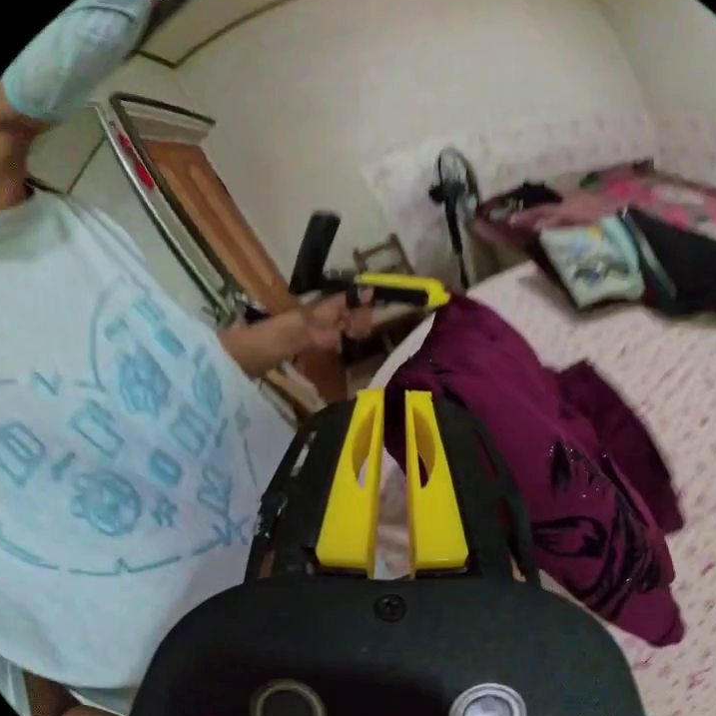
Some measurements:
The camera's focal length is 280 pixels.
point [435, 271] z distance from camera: 76.1in
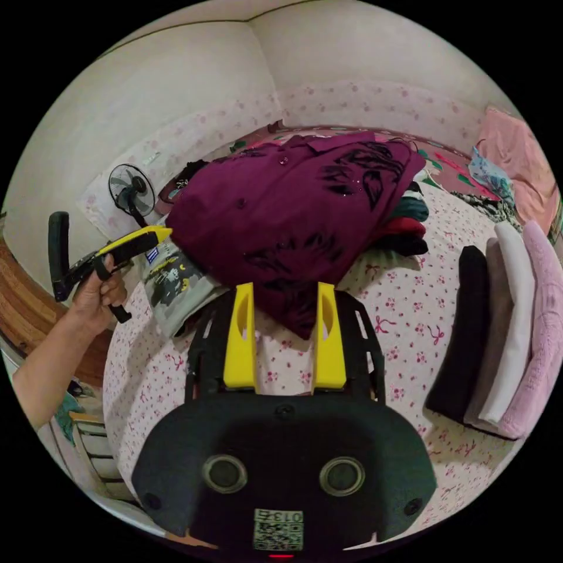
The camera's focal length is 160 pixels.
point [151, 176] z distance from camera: 40.2in
